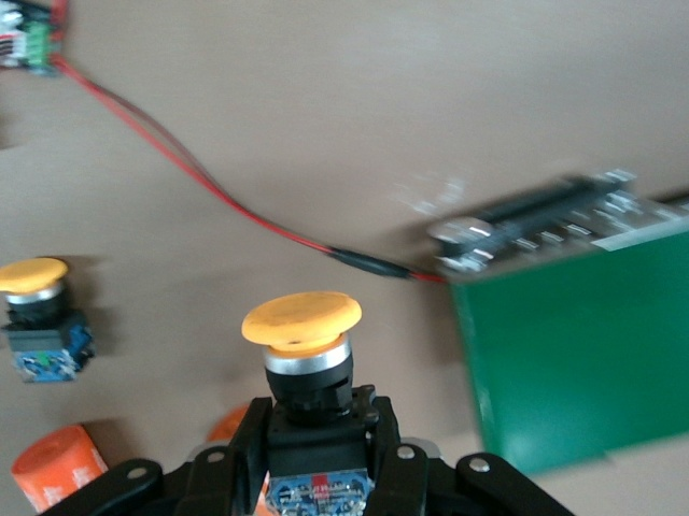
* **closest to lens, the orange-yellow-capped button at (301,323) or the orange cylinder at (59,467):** the orange-yellow-capped button
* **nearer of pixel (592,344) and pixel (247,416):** pixel (247,416)
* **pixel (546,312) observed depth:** 231 mm
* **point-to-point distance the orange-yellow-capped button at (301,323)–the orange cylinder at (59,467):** 277 mm
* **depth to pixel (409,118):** 258 mm
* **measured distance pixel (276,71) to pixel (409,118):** 85 mm
